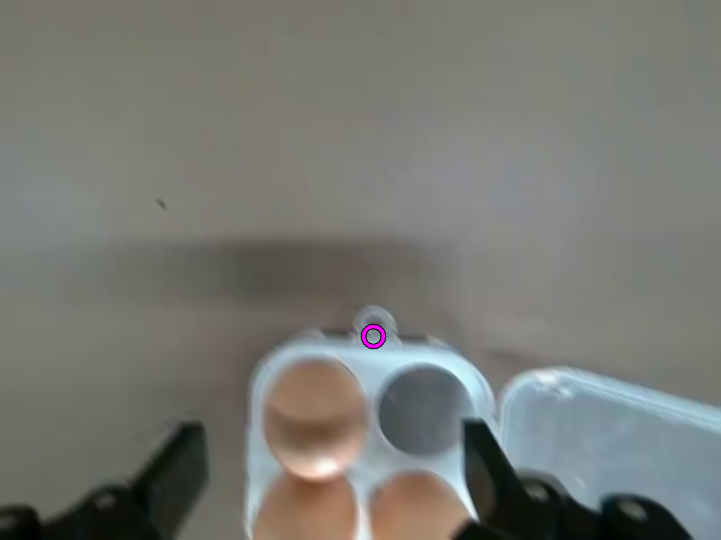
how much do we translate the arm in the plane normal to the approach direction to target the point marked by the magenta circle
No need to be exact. I'd say 1 cm right and 2 cm up.
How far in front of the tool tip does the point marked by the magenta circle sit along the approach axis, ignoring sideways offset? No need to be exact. 3 cm.
